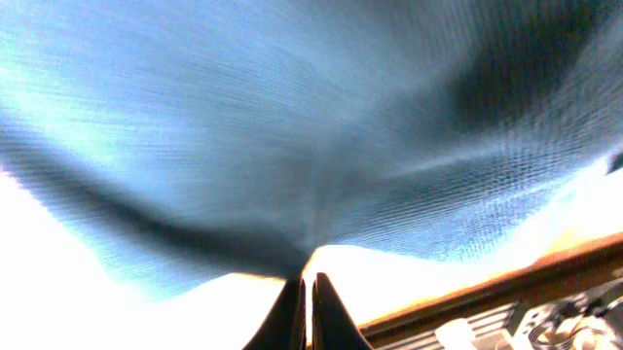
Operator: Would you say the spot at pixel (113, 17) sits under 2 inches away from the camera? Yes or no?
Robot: no
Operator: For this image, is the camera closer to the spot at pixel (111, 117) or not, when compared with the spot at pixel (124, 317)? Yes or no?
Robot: yes
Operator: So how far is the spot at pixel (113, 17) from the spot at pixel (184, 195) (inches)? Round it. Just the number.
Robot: 3
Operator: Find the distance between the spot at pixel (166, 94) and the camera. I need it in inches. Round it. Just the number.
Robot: 4
